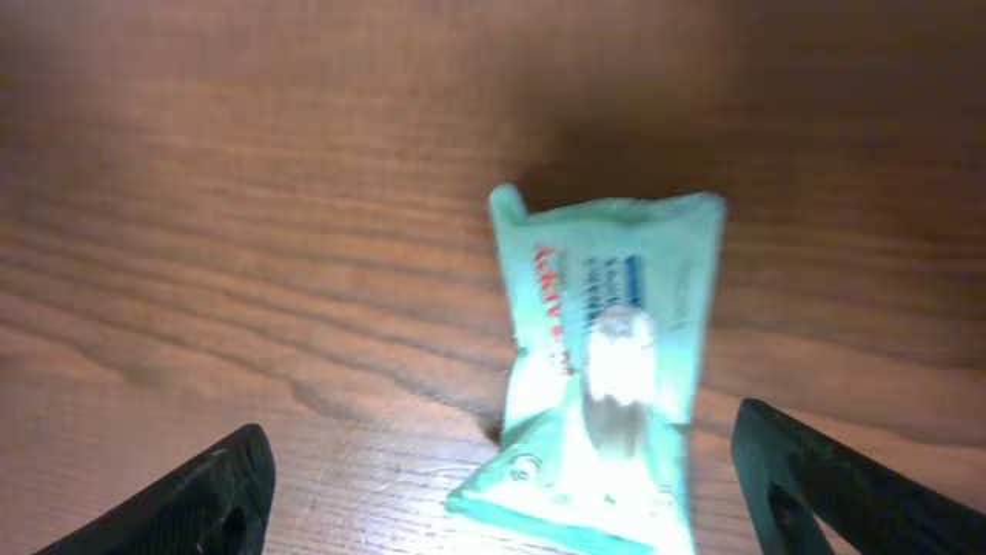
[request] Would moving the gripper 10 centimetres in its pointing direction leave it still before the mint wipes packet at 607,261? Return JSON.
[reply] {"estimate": false}
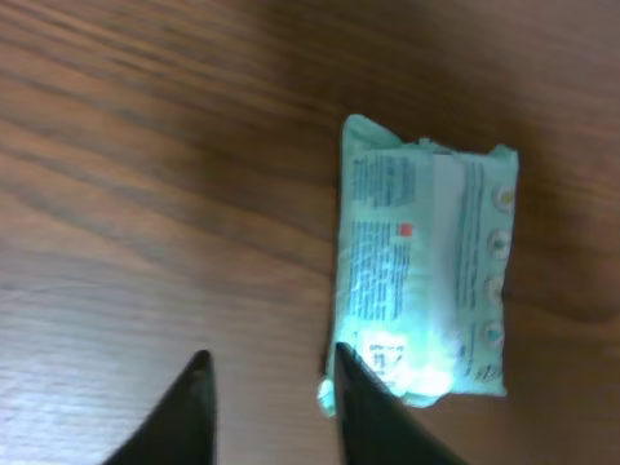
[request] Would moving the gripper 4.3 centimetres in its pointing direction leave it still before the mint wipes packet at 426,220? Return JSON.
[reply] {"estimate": true}
